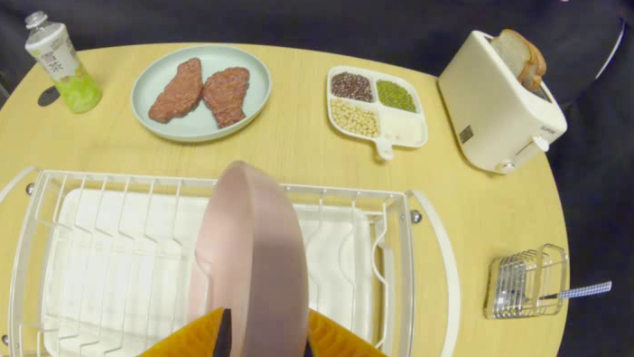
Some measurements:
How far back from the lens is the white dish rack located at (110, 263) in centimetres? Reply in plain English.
It's about 25.9 cm away.

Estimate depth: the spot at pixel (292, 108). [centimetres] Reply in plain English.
I'd estimate 44.3 cm.

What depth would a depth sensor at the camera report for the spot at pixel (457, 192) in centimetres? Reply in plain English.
Somewhere near 43.4 cm.

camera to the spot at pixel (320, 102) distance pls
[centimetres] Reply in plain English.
Around 46.1 cm.

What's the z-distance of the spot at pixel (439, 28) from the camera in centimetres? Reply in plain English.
54.3 cm from the camera.

